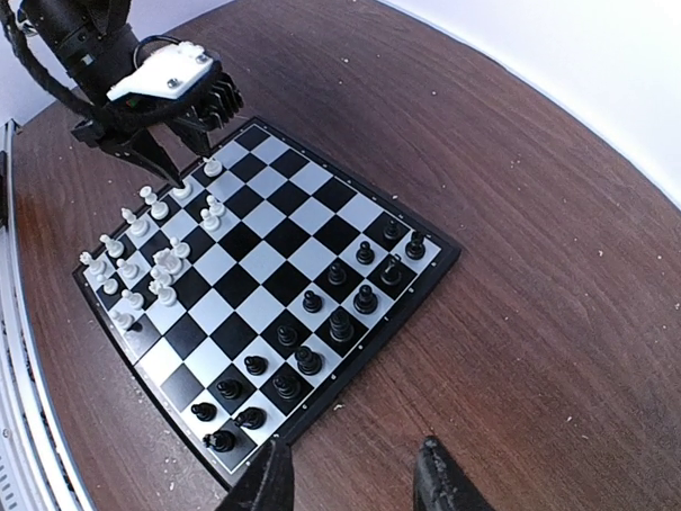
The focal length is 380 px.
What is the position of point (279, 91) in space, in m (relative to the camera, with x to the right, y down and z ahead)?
(-0.081, -0.216, 0.470)

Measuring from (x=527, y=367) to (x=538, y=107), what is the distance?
1.119 ft

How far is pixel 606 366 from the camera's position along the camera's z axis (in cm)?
27.9

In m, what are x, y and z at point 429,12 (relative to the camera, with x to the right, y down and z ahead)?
(0.151, -0.415, 0.552)

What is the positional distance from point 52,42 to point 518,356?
0.432 metres

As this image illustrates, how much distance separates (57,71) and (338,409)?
2.466ft

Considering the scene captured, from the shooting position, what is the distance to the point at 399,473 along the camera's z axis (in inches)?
10.20

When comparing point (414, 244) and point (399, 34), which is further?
point (399, 34)

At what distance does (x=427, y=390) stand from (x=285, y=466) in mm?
225

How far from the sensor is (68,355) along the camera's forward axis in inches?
12.46

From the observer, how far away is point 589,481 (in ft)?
0.771

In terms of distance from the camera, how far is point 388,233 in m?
0.332

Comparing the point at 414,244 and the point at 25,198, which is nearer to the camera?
the point at 414,244

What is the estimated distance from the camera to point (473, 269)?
0.334 metres

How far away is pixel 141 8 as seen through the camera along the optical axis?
1.806 ft

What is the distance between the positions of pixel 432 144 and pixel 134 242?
337 mm

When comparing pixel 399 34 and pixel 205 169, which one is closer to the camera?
pixel 205 169

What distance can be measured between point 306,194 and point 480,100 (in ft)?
0.866

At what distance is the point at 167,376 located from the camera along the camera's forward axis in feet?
0.949

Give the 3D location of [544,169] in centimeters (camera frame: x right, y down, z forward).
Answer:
(23.0, -9.7, 38.3)

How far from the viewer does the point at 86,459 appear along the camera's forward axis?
0.877 feet

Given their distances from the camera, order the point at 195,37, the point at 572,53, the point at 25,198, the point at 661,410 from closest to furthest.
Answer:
1. the point at 661,410
2. the point at 572,53
3. the point at 25,198
4. the point at 195,37

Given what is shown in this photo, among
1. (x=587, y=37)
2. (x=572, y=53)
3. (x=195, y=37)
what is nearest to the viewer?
(x=587, y=37)
